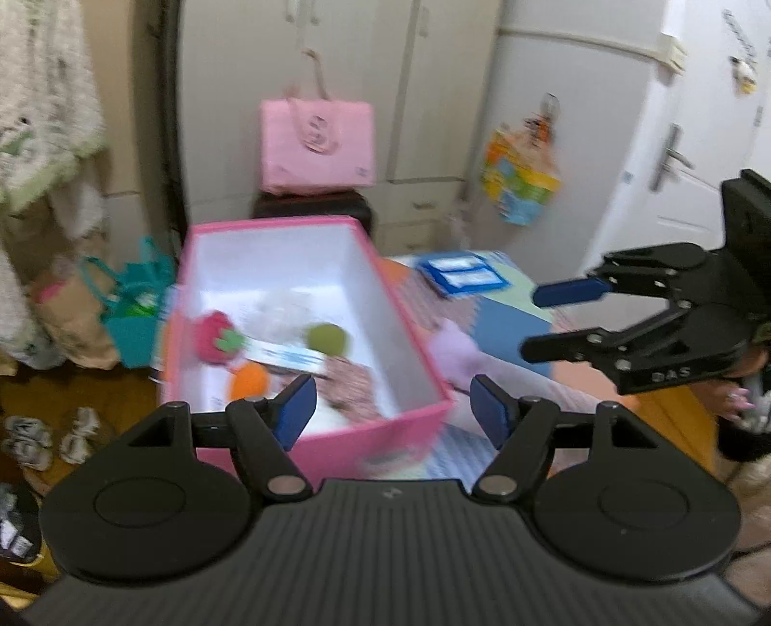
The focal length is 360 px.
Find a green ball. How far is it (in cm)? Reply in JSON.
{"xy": [329, 338], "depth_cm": 39.0}
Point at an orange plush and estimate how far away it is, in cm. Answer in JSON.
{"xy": [251, 381], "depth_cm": 32.0}
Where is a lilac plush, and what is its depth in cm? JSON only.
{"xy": [456, 352], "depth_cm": 40.6}
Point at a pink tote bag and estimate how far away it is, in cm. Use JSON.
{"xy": [318, 145], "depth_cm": 93.1}
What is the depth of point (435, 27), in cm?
93.0
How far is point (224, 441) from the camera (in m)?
0.083
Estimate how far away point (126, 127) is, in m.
0.788
